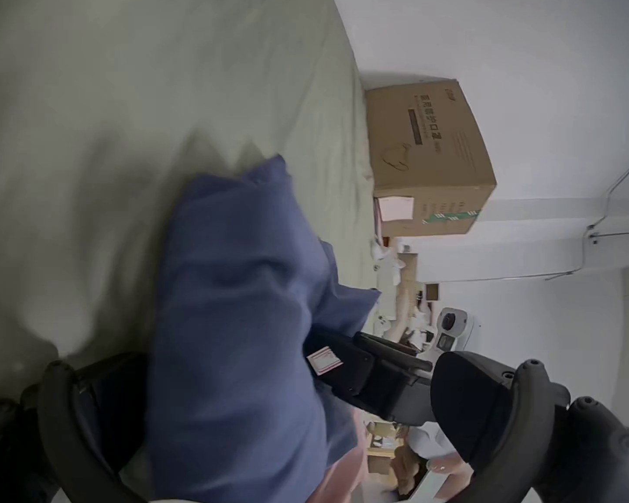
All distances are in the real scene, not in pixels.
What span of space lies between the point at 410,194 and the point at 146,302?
94.1cm

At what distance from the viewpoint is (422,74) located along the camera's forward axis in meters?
0.917

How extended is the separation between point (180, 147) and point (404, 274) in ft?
6.304

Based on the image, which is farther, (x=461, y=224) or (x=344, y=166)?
(x=461, y=224)

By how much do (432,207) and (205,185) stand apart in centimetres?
103.1

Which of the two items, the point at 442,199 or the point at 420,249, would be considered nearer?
the point at 442,199

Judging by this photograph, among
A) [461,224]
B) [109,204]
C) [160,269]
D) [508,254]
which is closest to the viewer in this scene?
[109,204]

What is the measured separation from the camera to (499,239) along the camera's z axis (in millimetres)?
2468

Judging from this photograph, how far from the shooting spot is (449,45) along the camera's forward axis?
2.363 feet

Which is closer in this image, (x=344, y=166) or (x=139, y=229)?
(x=139, y=229)

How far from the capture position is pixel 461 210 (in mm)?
960

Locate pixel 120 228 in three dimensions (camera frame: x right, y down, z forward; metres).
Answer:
(-0.067, -0.007, 0.069)

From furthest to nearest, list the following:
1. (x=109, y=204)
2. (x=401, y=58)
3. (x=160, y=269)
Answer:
(x=401, y=58)
(x=160, y=269)
(x=109, y=204)

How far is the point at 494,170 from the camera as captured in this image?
58.33 inches

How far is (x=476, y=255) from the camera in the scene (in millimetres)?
2700

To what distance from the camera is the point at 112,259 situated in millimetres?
66

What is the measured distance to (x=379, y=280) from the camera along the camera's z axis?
3.137 feet

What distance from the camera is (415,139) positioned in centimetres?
89.7

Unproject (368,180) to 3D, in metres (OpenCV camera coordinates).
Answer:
(0.166, -0.213, 0.725)

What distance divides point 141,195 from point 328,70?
0.404m

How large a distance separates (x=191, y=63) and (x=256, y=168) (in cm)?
7.6

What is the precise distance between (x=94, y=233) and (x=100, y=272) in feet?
0.042

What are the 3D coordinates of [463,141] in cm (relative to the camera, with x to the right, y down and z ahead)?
(60.7, -43.3, 82.5)
